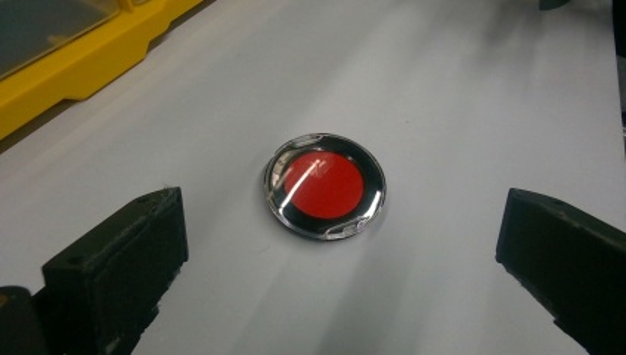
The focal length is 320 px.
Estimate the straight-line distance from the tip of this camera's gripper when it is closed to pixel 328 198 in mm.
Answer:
47

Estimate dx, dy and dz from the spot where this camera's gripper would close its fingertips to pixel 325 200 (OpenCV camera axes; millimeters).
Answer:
(-3, 4, 46)

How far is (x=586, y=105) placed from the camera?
228mm

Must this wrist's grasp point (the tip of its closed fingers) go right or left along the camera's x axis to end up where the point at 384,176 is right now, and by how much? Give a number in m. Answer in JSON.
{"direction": "right", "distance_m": 0.028}

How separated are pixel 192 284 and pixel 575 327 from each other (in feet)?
0.429

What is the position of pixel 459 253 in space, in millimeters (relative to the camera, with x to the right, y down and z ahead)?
(73, 38, 159)

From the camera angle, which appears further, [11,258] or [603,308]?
[11,258]

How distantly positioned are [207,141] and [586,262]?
0.172 meters

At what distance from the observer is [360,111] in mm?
208

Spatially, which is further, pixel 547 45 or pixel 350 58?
pixel 547 45

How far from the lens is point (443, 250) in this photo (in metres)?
0.159

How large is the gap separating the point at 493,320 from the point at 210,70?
0.219 m

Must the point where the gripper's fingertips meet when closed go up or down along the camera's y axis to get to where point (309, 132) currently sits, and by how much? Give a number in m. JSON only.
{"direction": "up", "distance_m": 0.035}

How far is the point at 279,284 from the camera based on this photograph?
144 millimetres

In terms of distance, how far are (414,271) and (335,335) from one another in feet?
0.156

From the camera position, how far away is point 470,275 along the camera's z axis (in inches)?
6.02

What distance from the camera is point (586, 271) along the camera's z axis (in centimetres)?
6.5

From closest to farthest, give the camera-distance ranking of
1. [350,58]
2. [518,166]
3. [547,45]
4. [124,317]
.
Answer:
[124,317] < [518,166] < [350,58] < [547,45]

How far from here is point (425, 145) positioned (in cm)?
19.6

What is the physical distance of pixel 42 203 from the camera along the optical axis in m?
0.154

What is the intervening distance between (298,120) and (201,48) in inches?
3.91

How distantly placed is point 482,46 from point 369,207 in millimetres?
193

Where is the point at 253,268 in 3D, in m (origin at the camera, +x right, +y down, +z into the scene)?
(-0.027, 0.041, 0.147)

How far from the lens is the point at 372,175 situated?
16.9cm

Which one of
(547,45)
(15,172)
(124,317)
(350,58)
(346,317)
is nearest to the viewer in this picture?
(124,317)

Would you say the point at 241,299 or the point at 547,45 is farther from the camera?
the point at 547,45

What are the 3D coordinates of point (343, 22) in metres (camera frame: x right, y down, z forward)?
(0.025, -0.129, 0.266)
